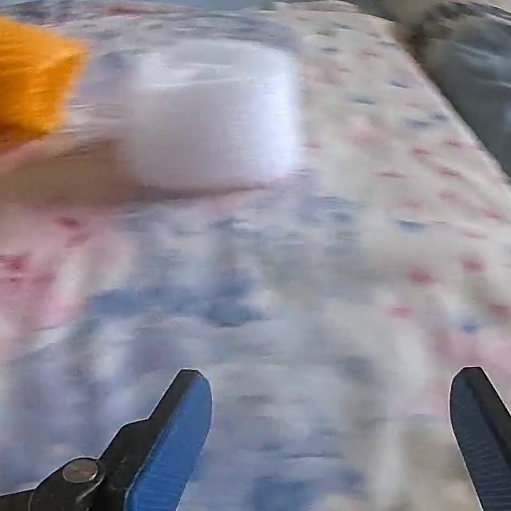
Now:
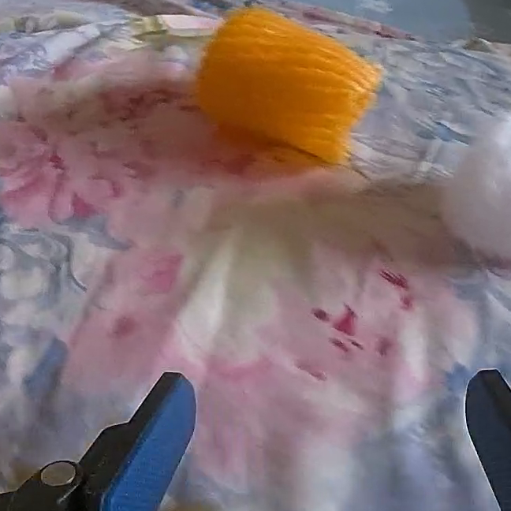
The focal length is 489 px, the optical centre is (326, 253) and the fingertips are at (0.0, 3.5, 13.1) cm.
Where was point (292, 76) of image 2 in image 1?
out of view
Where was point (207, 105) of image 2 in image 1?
out of view
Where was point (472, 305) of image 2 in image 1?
[134, 235]
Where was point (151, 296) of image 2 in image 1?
out of view
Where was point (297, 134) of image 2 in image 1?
[10, 114]
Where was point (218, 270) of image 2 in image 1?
out of view
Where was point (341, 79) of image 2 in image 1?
[28, 59]
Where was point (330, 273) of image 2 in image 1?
[13, 225]
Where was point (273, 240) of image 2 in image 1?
out of view
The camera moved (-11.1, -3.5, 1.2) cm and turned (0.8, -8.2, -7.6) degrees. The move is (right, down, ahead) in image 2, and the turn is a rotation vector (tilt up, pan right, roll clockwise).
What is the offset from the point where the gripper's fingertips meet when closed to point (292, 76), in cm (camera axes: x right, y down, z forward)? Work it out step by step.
Match in image 1: out of view, so can't triangulate
Depth: about 20.3 cm
Right of the camera: about -1.5 cm
Down from the camera: about -7.7 cm
From the fingertips = (right, down, depth) - fingertips = (-1.5, -7.7, 20.3) - (0.0, 3.5, 13.1) = (-1.5, -11.2, 7.2) cm
Between the fingers? no
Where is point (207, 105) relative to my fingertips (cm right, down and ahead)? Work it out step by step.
Match in image 1: out of view, so can't triangulate
Depth: about 21.7 cm
Right of the camera: about -5.6 cm
Down from the camera: about -7.0 cm
From the fingertips = (right, down, depth) - fingertips = (-5.6, -7.0, 21.7) - (0.0, 3.5, 13.1) = (-5.6, -10.5, 8.6) cm
Between the fingers? no
